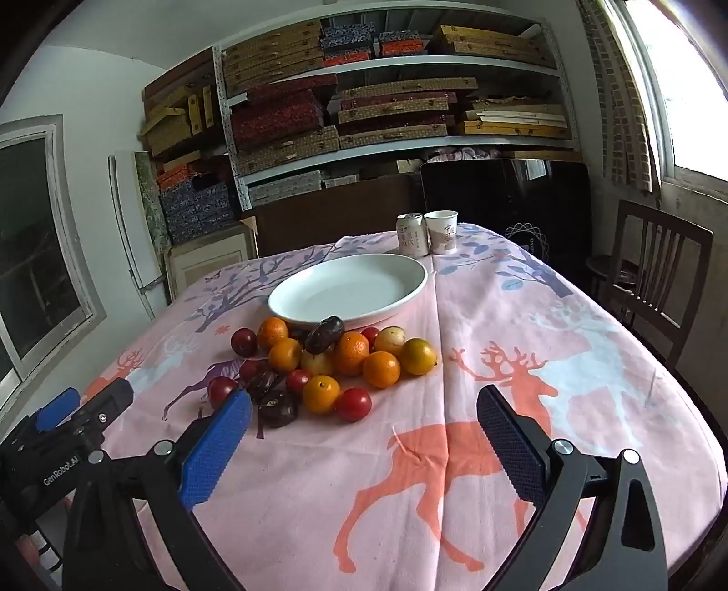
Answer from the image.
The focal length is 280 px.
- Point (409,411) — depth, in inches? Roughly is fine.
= 9
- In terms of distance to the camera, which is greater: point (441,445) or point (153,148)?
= point (153,148)
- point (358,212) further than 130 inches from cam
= no
